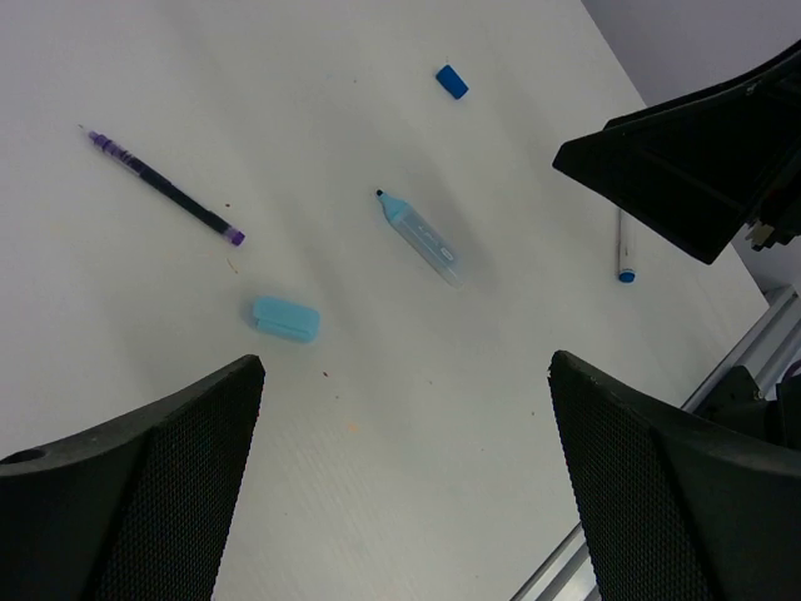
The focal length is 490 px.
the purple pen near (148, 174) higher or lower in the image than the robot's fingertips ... higher
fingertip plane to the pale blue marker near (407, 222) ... 22.1 centimeters
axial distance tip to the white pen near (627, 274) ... 26.0 centimeters
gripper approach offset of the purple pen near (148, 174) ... 18.9 centimeters
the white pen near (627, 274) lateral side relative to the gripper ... right
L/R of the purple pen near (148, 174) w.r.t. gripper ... left
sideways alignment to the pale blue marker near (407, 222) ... 0.2 centimeters to the right
